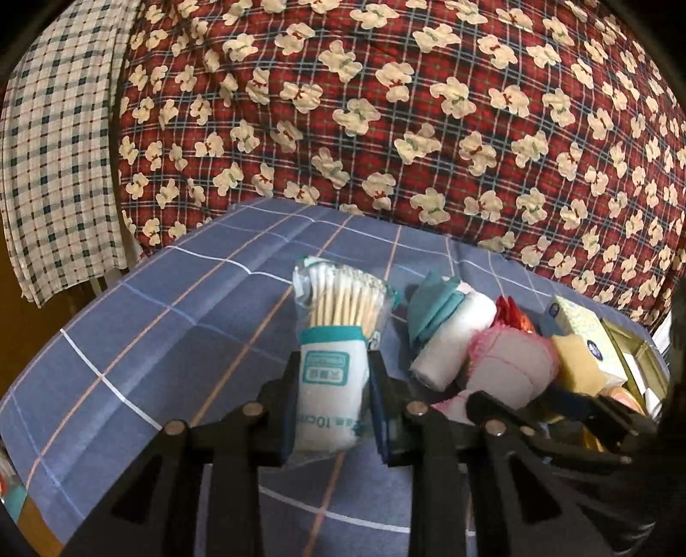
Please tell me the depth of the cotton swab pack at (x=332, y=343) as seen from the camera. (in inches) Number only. 4.0
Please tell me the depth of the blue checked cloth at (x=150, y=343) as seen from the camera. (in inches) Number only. 6.7
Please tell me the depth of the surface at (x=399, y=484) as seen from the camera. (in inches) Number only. 4.8
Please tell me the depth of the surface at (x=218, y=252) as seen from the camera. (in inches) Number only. 11.6
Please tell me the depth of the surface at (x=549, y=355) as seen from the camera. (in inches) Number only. 4.6
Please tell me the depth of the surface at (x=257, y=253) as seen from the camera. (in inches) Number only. 11.9
